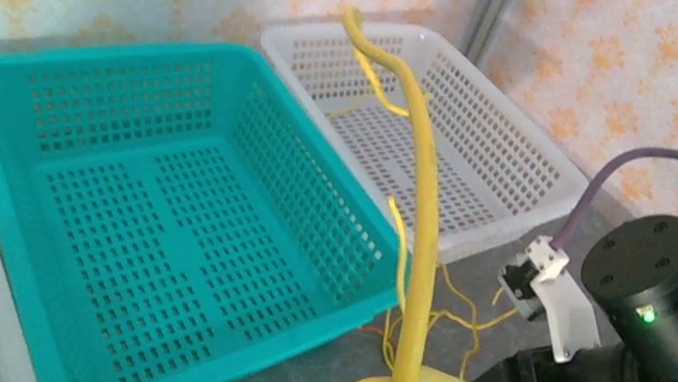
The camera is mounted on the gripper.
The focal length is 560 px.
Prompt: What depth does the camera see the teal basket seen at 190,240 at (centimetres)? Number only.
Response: 51.7

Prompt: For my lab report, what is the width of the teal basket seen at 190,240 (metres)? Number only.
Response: 0.261

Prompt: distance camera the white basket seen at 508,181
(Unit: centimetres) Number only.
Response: 67.8

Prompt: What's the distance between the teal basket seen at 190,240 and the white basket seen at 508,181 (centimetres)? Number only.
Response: 37.0

